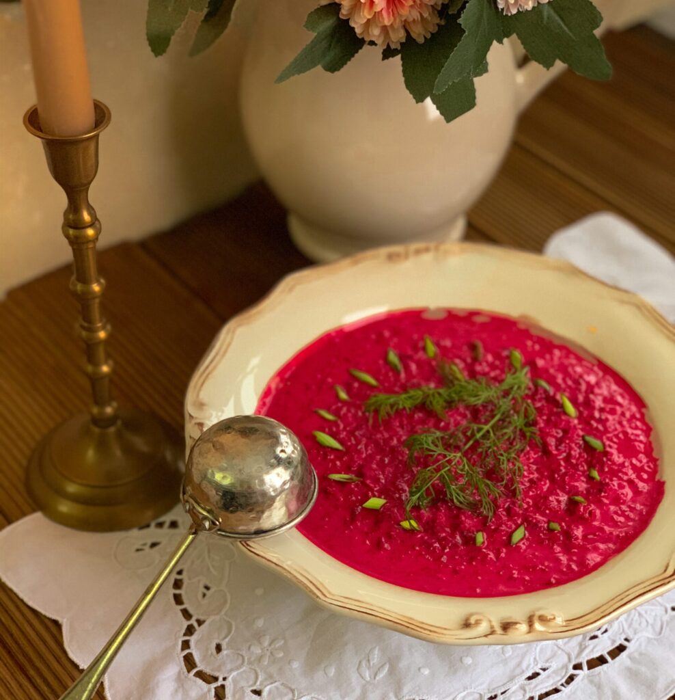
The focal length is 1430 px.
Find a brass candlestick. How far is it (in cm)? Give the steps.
Position in the image: (108, 437)
Endpoints: (34, 108), (115, 528)
Apparent size = sqrt((115 - 34)^2 + (528 - 108)^2) = 428 px
True size ≈ 18.0 cm
Depth = focal length * true size / apparent size = 1430 * 18.0 / 428 = 60.1 cm
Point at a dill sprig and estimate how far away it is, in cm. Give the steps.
Position in the image: (469, 444)
Endpoints: (408, 517), (512, 352)
Apparent size = sqrt((512 - 408)^2 + (517 - 352)^2) = 195 px
True size ≈ 7.9 cm
Depth = focal length * true size / apparent size = 1430 * 7.9 / 195 = 57.9 cm
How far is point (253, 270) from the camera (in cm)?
73.3
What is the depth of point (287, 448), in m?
0.546
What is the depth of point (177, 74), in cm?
70.2
